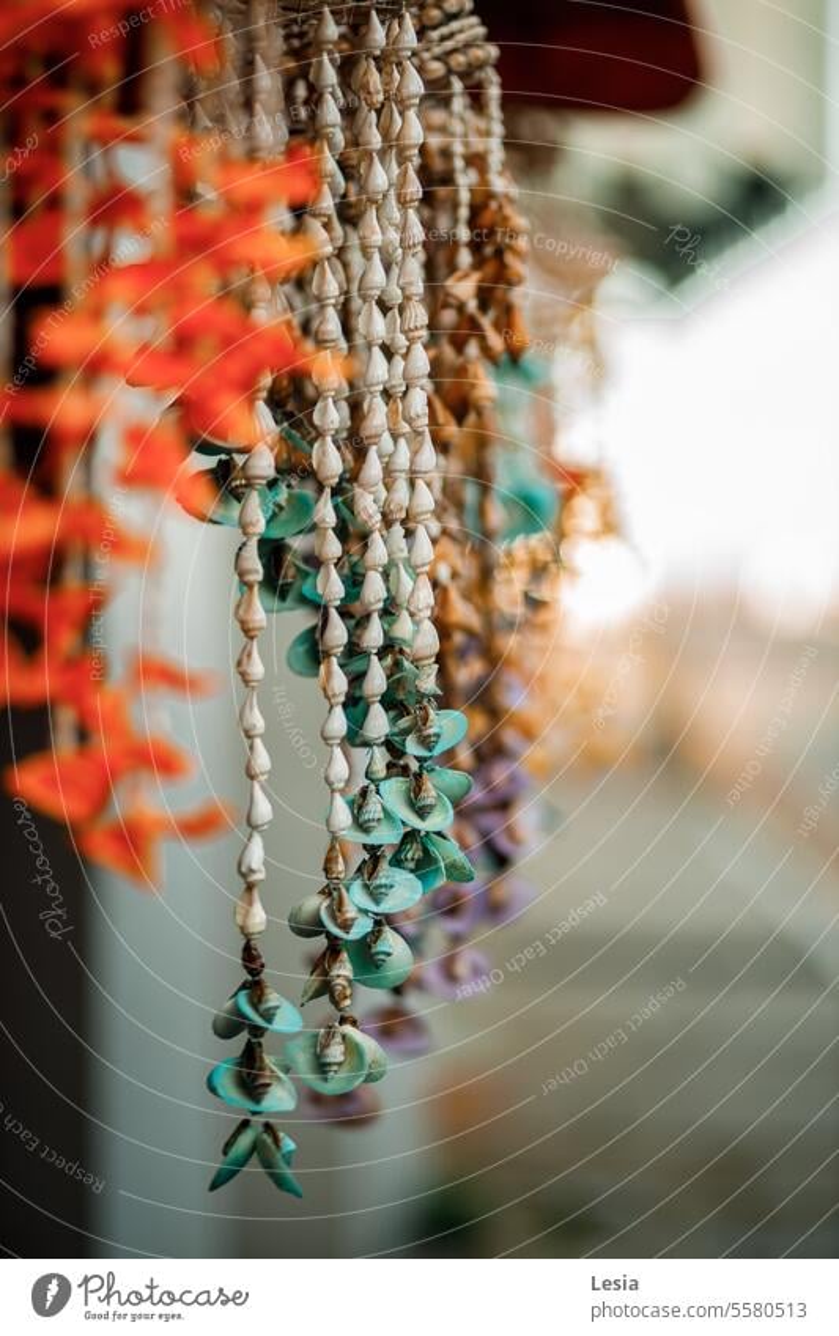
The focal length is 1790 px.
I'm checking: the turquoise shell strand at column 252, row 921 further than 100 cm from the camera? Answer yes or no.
No.
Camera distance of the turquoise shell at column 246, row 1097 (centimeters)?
Around 46.1 cm.
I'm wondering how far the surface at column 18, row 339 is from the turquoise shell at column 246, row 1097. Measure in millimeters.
They're about 265 mm apart.
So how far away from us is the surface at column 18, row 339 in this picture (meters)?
It's about 0.585 m away.
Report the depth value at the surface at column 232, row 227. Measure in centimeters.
Looks like 54.1 cm.
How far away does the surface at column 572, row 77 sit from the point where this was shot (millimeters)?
Approximately 583 mm.
